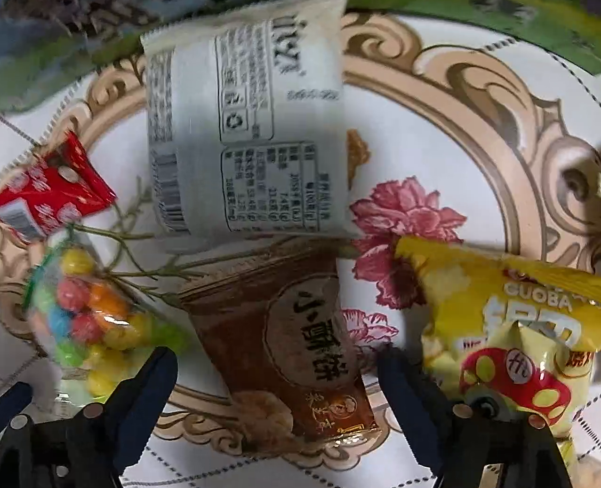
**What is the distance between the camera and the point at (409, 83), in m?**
Roughly 0.096 m

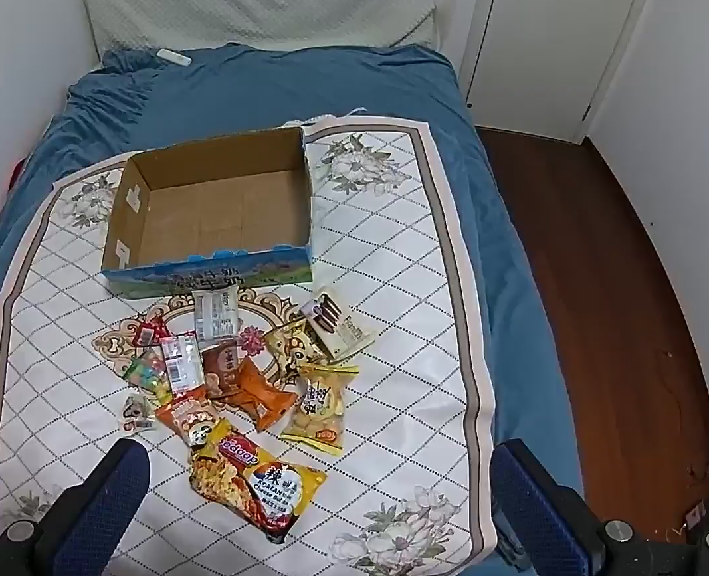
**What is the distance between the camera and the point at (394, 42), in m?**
Roughly 1.509 m

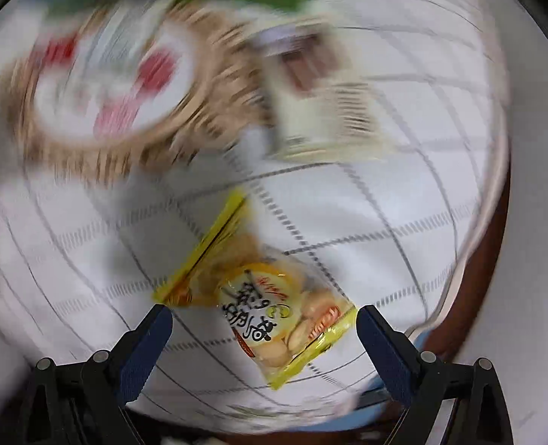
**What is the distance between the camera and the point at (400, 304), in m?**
Roughly 0.175 m

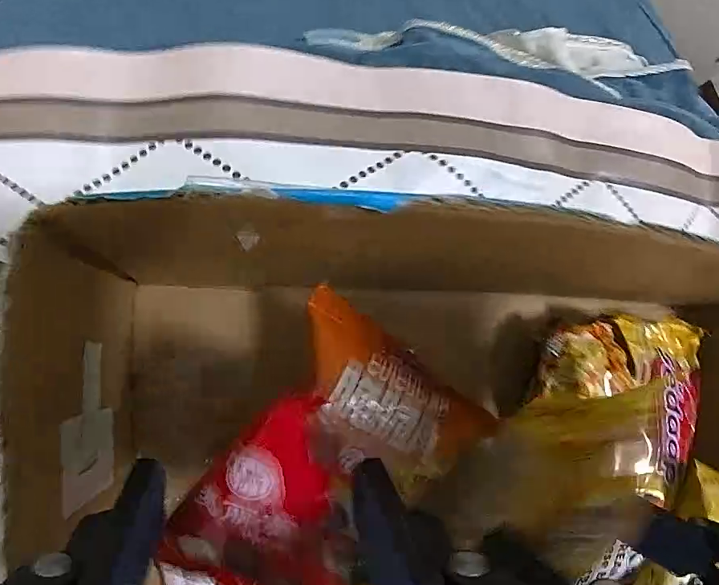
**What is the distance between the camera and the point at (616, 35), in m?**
Roughly 0.676 m

